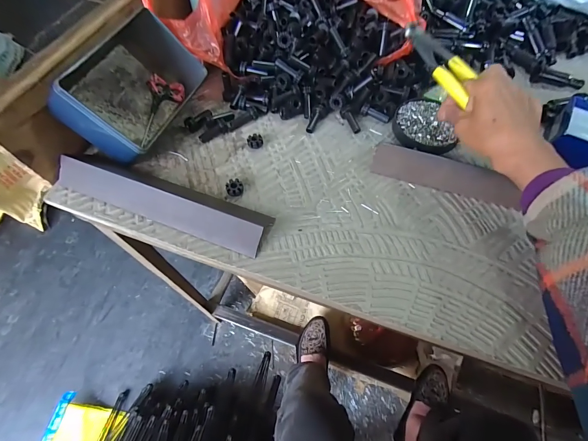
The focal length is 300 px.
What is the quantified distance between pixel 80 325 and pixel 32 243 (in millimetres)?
433

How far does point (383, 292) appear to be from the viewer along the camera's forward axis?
289mm

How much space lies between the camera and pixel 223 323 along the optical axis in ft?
3.471

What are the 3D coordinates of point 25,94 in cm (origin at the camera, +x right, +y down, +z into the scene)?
(-25.1, -11.8, 28.4)

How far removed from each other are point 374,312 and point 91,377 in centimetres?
109.3

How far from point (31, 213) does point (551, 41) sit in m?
1.685

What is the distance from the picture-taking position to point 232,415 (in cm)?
81.4

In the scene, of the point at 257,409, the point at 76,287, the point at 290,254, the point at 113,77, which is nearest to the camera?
the point at 290,254

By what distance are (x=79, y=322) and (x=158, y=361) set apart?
0.344m

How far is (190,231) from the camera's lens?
1.031 feet

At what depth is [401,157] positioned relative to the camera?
0.352m

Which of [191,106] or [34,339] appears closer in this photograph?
[191,106]

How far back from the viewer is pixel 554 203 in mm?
247

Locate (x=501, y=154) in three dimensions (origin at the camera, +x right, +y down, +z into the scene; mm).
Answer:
(195, -62, 286)

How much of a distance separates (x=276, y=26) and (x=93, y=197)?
318mm

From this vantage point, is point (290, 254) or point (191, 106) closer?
point (290, 254)

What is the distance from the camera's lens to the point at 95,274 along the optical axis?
3.853 feet

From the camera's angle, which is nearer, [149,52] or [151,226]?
[151,226]

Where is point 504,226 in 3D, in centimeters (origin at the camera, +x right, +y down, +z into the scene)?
(22.8, 0.7, 32.8)

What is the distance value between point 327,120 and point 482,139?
18.5 centimetres

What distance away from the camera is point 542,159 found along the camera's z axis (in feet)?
0.891

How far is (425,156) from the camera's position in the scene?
350 mm

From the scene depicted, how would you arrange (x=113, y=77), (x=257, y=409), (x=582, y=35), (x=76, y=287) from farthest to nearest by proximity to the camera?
(x=76, y=287)
(x=257, y=409)
(x=582, y=35)
(x=113, y=77)
